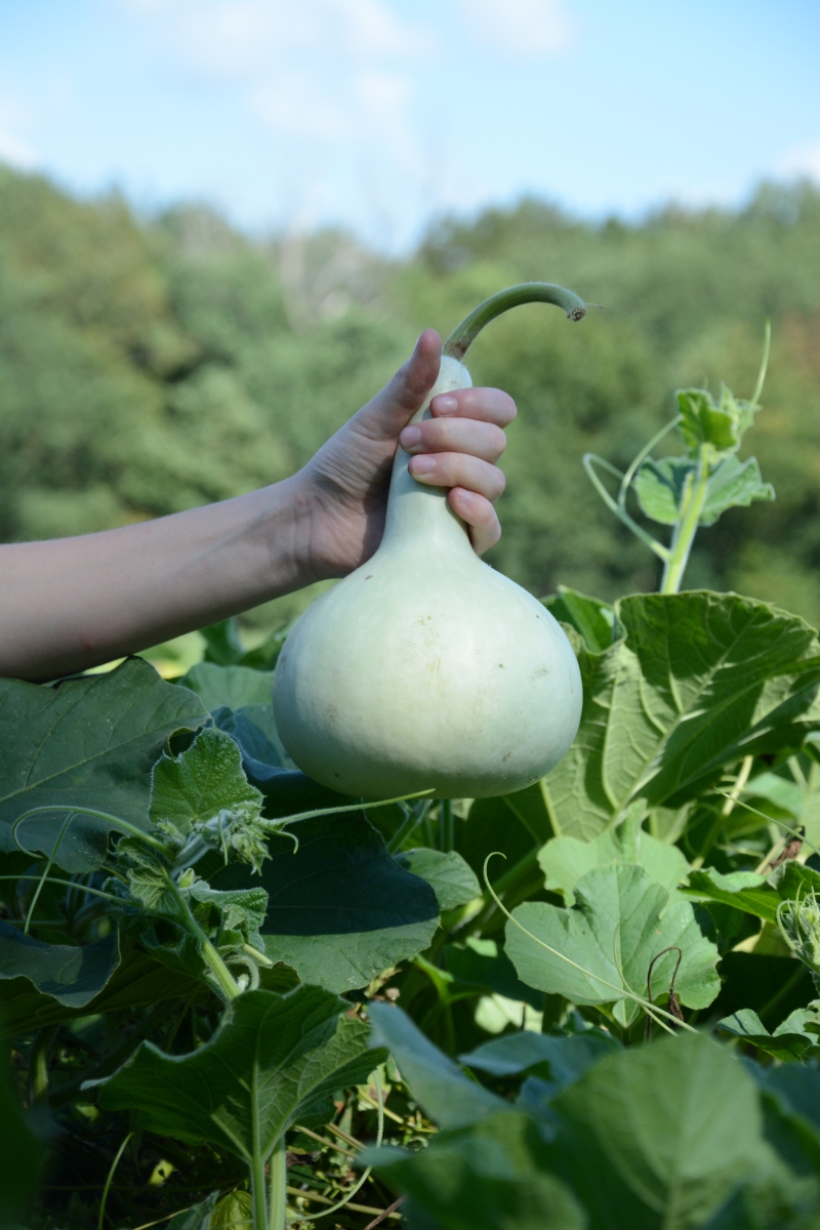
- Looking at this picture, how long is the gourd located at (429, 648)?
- 262 mm
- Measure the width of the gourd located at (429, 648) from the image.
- 148 mm
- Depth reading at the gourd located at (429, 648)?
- 756 mm
